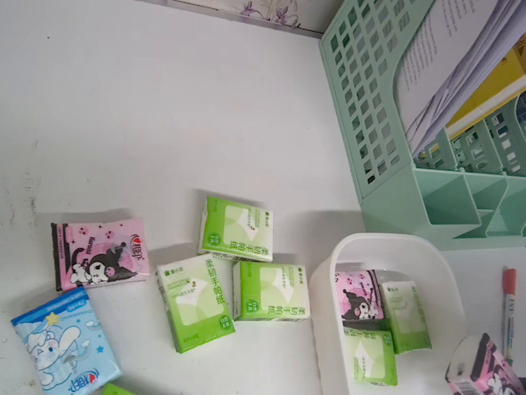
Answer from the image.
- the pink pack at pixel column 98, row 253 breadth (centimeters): 5
